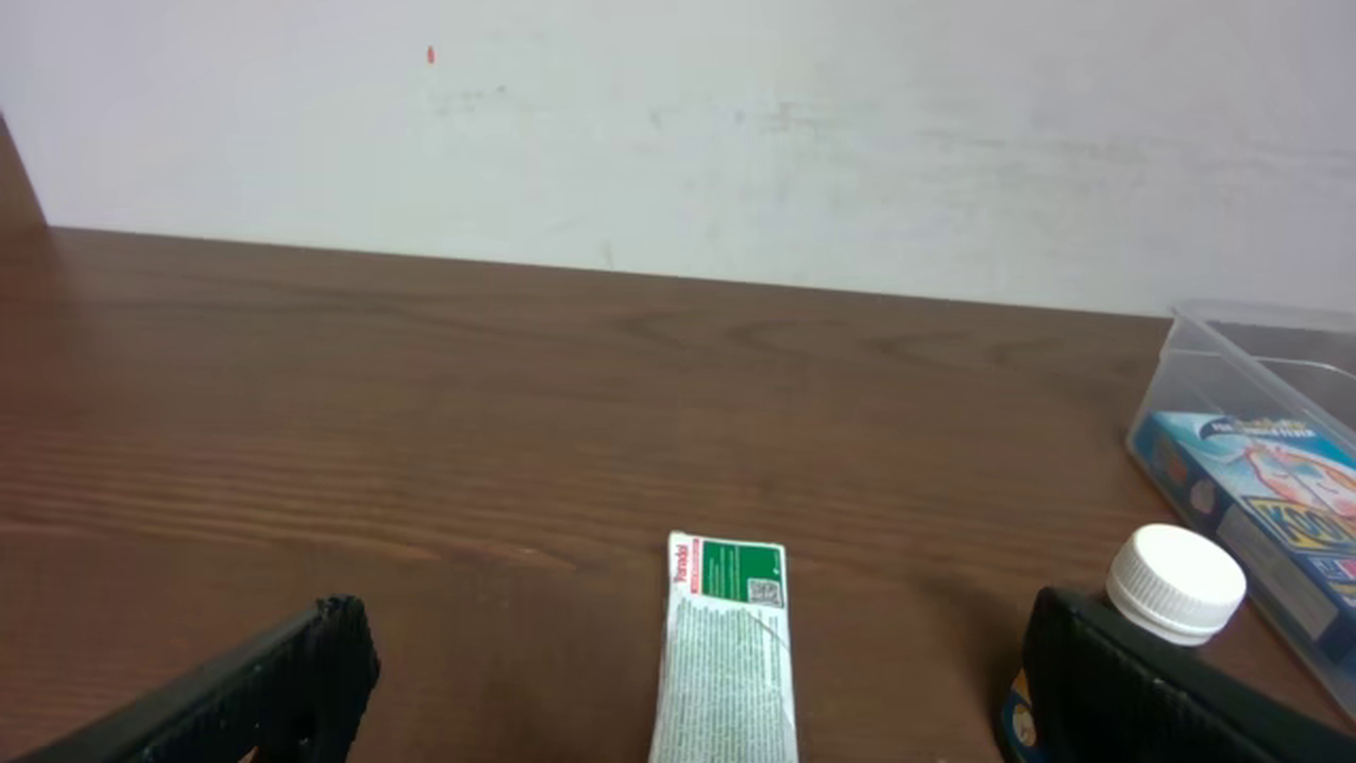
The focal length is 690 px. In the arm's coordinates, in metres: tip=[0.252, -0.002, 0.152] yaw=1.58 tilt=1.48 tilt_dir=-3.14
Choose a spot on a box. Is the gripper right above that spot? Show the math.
Box: pixel (723, 649)
Going straight down, the gripper lands: below the image
Error right in the image ≈ 0.029 m
Error up in the image ≈ 0.104 m
Image right, in the arm's axes = (cos(yaw), sin(yaw)) = (cos(1.58), sin(1.58)) = (-0.009, 1.000)
Image up, in the arm's axes = (-sin(yaw), cos(yaw)) = (-1.000, -0.009)
Move = error right × image right + error up × image up = 0.029 × (-0.009, 1.000) + 0.104 × (-1.000, -0.009) = (-0.104, 0.028) m
Goal = tip + move = (0.252, -0.002) + (-0.104, 0.028) = (0.148, 0.026) m
Distance to move = √((-0.104)² + 0.028²) = 0.108 m
Lined up (within 0.02 m)? 0.108 ≥ 0.02, so no
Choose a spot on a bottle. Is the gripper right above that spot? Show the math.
Bottle: pixel (1174, 583)
Going straight down, the gripper lands: below the image
Error right in the image ≈ 0.147 m
Error up in the image ≈ 0.073 m
Image right, in the arm's axes = (cos(yaw), sin(yaw)) = (cos(1.58), sin(1.58)) = (-0.009, 1.000)
Image up, in the arm's axes = (-sin(yaw), cos(yaw)) = (-1.000, -0.009)
Move = error right × image right + error up × image up = 0.147 × (-0.009, 1.000) + 0.073 × (-1.000, -0.009) = (-0.074, 0.146) m
Goal = tip + move = (0.252, -0.002) + (-0.074, 0.146) = (0.178, 0.144) m
Distance to move = √((-0.074)² + 0.146²) = 0.164 m
Lined up (within 0.02 m)? 0.164 ≥ 0.02, so no
